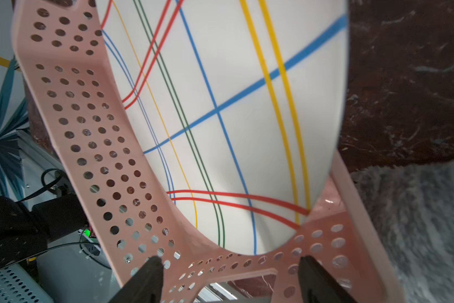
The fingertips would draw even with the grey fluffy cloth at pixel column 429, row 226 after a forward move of 0.6 cm.
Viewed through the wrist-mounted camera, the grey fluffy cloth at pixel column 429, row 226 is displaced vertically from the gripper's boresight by 1.9 cm up.
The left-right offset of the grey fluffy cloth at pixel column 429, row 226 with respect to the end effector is 9.7 cm right.
